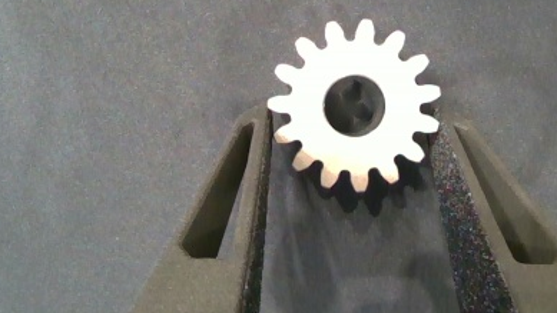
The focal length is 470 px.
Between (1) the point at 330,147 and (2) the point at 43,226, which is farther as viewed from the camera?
(2) the point at 43,226

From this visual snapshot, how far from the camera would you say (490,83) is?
0.14 meters

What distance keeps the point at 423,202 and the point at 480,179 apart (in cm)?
4.2

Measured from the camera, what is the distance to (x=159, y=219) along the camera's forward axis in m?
0.15

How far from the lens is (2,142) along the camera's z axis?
0.15 m

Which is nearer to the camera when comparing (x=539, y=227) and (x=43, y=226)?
(x=539, y=227)

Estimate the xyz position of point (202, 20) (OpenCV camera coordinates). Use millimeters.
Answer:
(-22, -40, 138)

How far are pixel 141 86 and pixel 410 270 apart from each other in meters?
0.10

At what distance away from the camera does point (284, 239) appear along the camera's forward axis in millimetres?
145

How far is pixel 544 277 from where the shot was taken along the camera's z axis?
73mm

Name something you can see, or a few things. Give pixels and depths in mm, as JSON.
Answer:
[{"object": "planetary gear", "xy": [352, 112], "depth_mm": 134}]

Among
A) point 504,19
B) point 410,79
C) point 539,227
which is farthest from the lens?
point 504,19

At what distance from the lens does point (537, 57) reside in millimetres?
133

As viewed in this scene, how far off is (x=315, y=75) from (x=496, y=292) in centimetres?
6.4

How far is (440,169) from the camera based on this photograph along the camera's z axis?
0.12m

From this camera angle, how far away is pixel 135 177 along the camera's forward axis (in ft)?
0.48

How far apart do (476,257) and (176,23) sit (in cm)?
10.4

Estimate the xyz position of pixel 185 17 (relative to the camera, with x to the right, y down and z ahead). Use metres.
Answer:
(-0.027, -0.041, 0.138)
